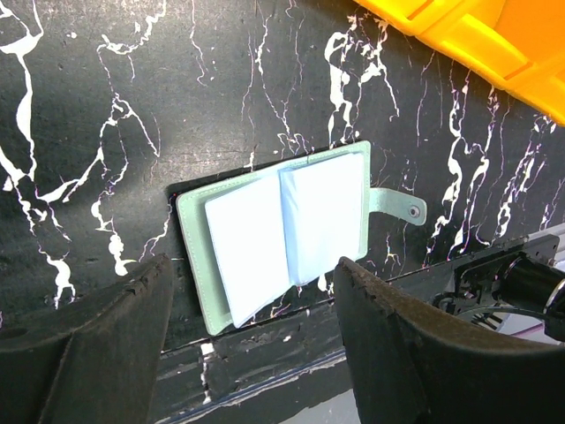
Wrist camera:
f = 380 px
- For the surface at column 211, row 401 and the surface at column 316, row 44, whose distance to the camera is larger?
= surface at column 211, row 401
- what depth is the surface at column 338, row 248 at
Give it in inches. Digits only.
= 12.3
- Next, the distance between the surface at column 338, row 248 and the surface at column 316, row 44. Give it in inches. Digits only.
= 6.0
